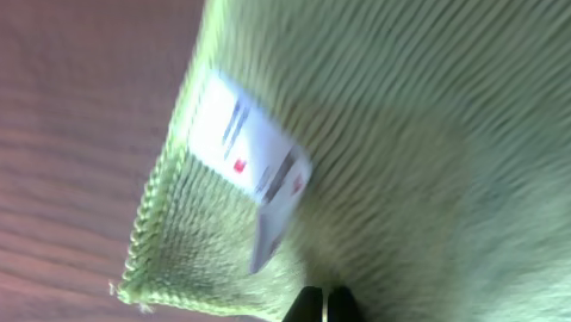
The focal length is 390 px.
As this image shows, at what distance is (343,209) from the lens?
8.3cm

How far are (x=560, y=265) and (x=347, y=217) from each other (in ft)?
0.15

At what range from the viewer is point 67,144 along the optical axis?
101mm

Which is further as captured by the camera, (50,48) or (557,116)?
(50,48)

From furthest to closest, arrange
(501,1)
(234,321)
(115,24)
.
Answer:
1. (234,321)
2. (115,24)
3. (501,1)

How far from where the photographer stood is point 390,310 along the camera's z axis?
0.298 ft

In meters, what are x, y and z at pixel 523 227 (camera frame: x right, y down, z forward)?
(0.049, 0.014, 0.075)

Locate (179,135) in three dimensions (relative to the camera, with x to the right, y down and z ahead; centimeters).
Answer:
(-2.4, -0.6, 9.0)

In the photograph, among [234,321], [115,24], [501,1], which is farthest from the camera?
[234,321]

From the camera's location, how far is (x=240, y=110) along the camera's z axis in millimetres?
83

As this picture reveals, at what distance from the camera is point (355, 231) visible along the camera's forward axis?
85mm

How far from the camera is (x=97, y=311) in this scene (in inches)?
4.90

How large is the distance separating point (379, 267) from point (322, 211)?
1.9 centimetres

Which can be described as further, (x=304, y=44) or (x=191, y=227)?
(x=191, y=227)

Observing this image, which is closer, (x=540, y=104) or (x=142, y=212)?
(x=540, y=104)

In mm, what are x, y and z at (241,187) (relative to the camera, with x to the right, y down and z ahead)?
(-10, 6, 89)

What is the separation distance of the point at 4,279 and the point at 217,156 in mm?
93

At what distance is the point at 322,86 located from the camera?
0.247 feet

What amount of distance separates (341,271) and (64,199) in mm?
76

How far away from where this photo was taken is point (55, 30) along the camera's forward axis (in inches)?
3.52

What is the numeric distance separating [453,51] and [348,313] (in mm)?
53

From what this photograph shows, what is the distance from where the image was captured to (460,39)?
2.59 inches

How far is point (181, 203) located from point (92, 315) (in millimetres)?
60
